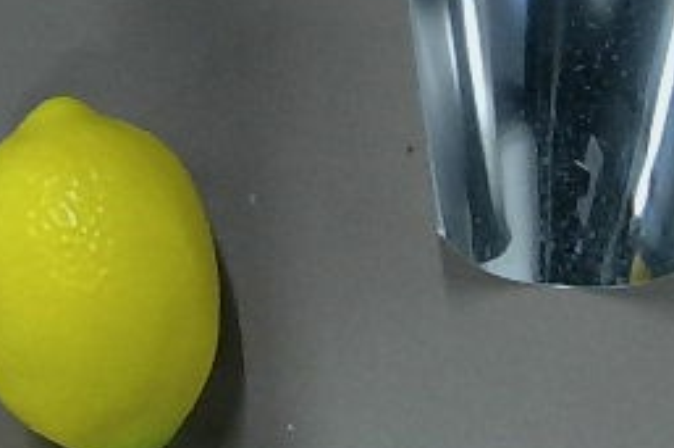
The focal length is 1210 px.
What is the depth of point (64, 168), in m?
0.289
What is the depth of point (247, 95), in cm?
34.2
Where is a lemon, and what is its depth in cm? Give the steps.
Location: (85, 260)
Edge pixels: (24, 420), (152, 133)
Size in the image = √((152 - 24)² + (420 - 133)²) = 314 px
Actual size ≈ 7.7 cm
Depth = focal length × actual size / size in the image = 1210 × 7.7 / 314 = 29.7 cm
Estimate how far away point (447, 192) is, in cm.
32.0
